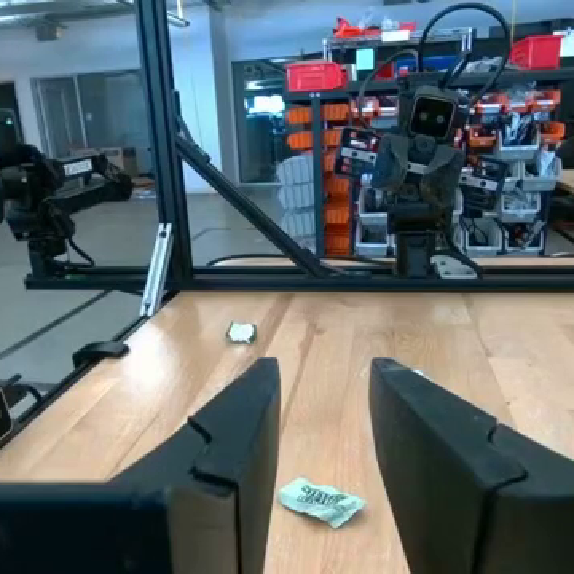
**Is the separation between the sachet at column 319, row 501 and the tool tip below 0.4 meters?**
yes

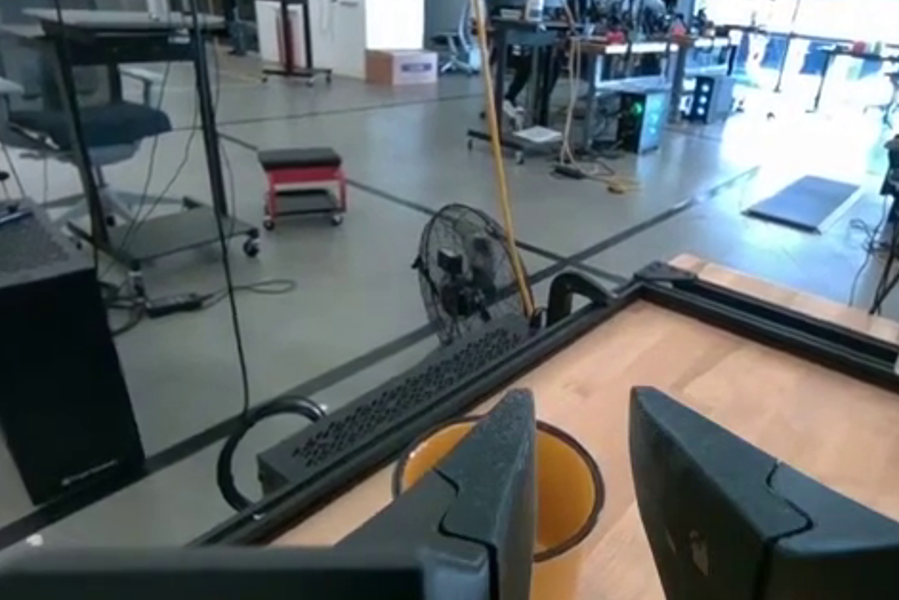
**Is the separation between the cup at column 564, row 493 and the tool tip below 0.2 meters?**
no

